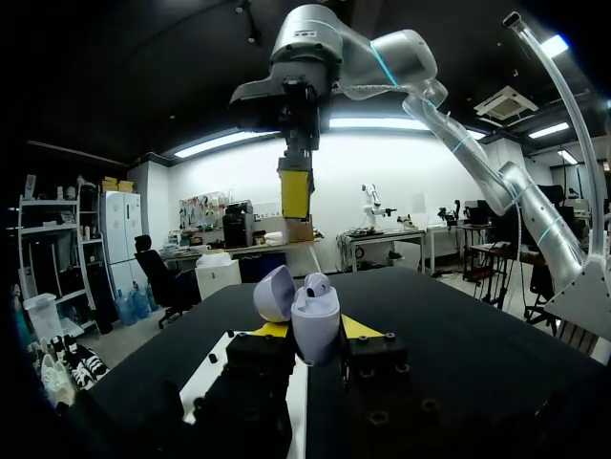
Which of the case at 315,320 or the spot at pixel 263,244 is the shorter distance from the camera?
The case at 315,320 is nearer the lens.

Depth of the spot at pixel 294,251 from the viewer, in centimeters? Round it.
The depth is 310 cm.

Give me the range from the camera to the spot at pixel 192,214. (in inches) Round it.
The camera is 122 in from the spot at pixel 192,214.

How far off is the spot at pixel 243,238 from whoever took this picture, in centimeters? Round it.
Somewhere near 262 cm.

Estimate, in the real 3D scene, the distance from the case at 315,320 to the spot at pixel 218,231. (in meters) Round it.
~3.43 m

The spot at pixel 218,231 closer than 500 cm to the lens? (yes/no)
yes

